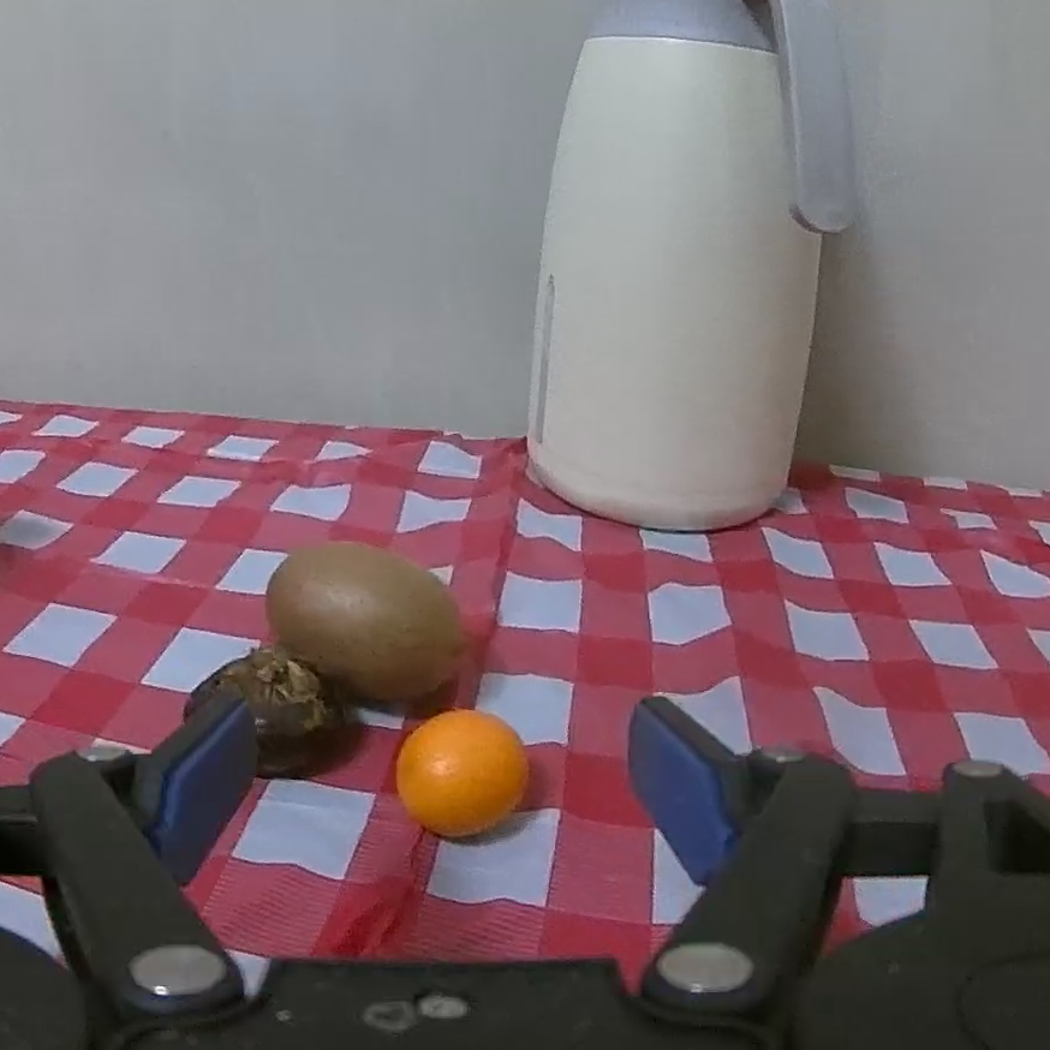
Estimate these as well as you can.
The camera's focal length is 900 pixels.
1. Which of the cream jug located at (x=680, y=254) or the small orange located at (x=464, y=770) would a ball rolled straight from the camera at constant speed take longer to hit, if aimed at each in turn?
the cream jug
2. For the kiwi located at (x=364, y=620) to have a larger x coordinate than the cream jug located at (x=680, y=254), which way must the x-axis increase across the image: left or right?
left
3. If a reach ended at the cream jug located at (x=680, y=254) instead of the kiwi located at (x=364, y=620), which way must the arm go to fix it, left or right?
left
